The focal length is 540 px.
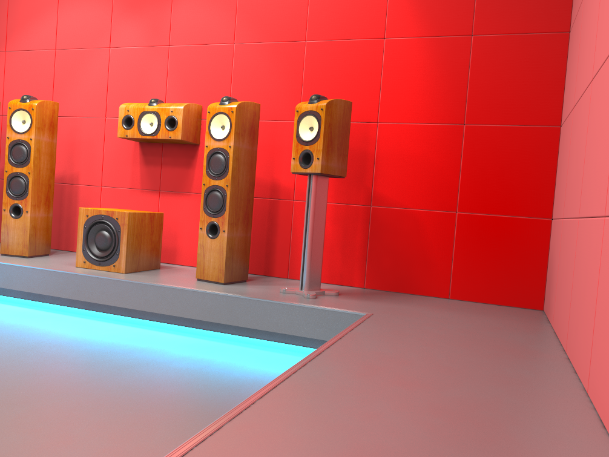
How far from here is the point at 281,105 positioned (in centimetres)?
342

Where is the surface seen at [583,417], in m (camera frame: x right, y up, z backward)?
(0.69, -0.47, -1.32)

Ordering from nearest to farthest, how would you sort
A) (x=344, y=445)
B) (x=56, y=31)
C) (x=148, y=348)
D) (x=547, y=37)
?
1. (x=344, y=445)
2. (x=148, y=348)
3. (x=547, y=37)
4. (x=56, y=31)

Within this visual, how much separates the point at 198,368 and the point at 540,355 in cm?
135

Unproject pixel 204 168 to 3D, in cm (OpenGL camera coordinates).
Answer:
(-56, 34, -303)

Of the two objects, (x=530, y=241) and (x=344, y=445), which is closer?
(x=344, y=445)

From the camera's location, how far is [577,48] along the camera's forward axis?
2480 mm

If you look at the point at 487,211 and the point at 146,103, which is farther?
the point at 146,103

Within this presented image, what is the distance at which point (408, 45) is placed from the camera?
10.3 ft

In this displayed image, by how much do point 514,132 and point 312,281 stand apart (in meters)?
1.38

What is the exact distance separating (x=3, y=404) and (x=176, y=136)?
204 cm

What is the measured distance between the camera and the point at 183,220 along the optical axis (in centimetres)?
368

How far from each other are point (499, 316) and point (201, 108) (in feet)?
7.47

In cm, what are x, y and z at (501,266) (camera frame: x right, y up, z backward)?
(110, -21, -299)

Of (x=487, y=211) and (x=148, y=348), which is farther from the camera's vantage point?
(x=487, y=211)

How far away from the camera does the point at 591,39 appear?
206 centimetres

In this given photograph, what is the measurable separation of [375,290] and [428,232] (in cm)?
47

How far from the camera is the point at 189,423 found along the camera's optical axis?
1.71 m

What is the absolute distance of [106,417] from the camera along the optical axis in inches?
67.2

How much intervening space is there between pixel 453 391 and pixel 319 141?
1.59 m

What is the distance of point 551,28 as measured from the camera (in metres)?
2.89

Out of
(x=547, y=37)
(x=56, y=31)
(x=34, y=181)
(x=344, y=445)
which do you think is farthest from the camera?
(x=56, y=31)

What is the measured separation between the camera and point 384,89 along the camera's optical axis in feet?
10.5
